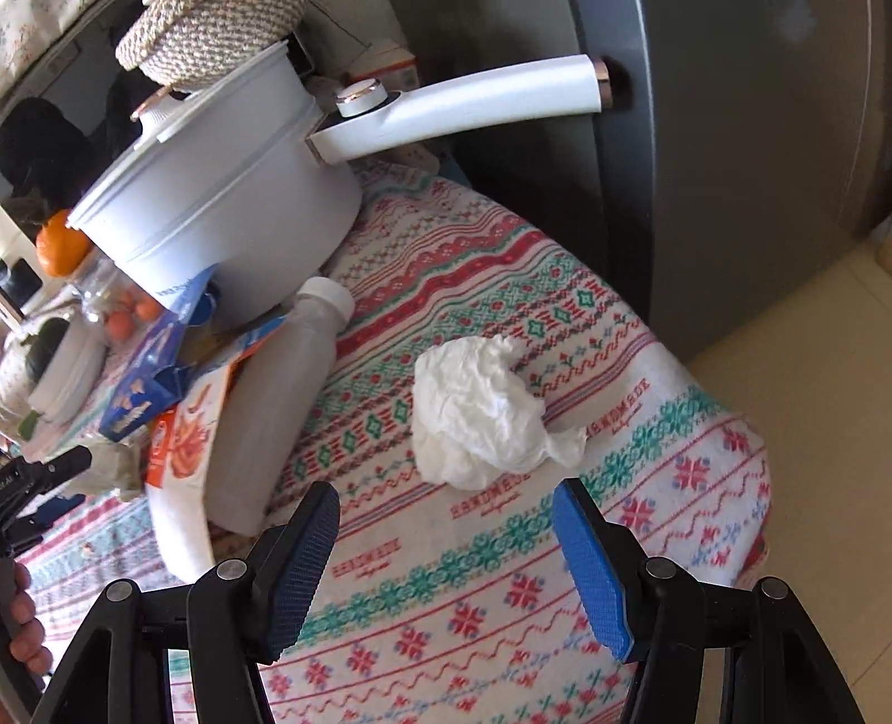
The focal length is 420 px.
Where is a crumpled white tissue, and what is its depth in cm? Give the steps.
Position in the image: (484, 413)
Opposite edges: (485, 337), (504, 473)
Apparent size = √((504 - 485)² + (473 - 337)²) = 137 px
True size ≈ 6.0 cm
Distance = focal length · true size / apparent size = 420 · 6.0 / 137 = 18.4 cm
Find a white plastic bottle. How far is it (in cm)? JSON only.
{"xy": [279, 402], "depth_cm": 22.1}
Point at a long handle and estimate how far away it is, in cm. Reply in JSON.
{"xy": [475, 106], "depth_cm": 22.2}
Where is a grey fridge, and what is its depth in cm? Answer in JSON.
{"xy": [754, 166], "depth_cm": 25.3}
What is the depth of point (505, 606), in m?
0.155
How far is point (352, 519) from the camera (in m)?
0.202
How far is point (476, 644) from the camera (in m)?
0.150
